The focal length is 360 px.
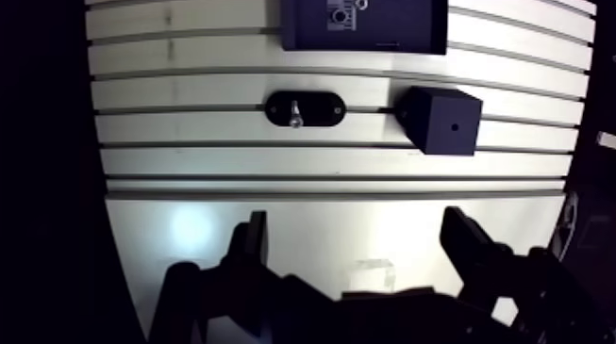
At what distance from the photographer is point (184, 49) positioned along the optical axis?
16.72 inches

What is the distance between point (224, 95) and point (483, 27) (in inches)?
14.71

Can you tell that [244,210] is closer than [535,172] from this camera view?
Yes

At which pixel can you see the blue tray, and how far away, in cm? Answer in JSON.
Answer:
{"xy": [405, 30], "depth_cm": 43.2}

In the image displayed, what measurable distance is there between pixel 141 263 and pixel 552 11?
773 millimetres

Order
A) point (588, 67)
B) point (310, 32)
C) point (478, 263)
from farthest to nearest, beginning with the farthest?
point (588, 67), point (310, 32), point (478, 263)

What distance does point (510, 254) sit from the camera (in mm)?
122

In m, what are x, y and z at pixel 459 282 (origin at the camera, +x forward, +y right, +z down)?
(0.617, 0.287, 0.206)

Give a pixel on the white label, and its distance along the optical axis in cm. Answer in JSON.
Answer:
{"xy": [340, 13], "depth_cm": 41.5}

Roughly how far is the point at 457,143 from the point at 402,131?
0.088 m

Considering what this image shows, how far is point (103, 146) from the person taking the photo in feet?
1.535

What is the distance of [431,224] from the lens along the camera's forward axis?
0.553 m

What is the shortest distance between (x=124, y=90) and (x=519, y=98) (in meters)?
0.579

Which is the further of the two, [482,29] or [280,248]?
[280,248]

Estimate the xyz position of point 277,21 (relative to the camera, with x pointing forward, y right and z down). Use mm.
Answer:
(423, -36, -188)

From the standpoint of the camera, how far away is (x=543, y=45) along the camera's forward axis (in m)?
0.455

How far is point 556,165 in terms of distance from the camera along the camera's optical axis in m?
0.543

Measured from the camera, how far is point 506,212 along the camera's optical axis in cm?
55.8

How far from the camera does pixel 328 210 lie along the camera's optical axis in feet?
1.713
